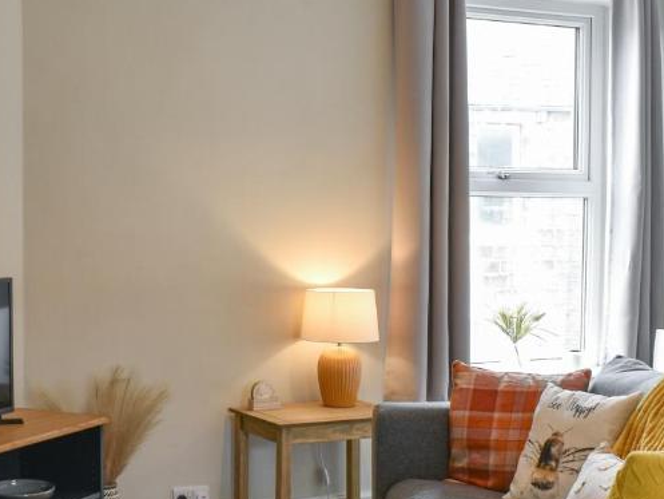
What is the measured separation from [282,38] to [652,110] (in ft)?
5.70

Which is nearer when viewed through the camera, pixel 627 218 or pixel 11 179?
pixel 11 179

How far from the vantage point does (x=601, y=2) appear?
5258mm

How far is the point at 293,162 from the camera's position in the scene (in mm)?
4602

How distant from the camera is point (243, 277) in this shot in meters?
4.50

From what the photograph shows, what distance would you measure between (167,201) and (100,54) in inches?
23.3

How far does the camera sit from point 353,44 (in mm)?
4722

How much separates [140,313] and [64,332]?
30cm

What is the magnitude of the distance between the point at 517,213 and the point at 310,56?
1.22 meters

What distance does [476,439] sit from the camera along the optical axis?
3.56 metres

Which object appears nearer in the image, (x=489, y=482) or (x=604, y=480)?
(x=604, y=480)

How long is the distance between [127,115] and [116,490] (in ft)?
4.59

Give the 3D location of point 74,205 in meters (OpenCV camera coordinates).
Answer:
(-0.95, -0.16, 4.21)

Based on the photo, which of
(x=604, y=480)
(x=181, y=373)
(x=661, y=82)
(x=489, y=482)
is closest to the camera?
(x=604, y=480)

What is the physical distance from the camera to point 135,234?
14.1ft

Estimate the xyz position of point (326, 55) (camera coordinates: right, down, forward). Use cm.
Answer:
(-2, -78, 467)

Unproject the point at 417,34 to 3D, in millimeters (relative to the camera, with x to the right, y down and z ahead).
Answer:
(347, -870, 4687)

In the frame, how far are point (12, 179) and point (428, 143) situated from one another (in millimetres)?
1665

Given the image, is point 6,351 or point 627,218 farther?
point 627,218

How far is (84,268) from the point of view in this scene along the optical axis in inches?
166

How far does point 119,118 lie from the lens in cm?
429

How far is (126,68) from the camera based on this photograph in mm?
4307

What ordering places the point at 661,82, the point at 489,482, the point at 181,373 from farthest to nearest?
the point at 661,82 → the point at 181,373 → the point at 489,482
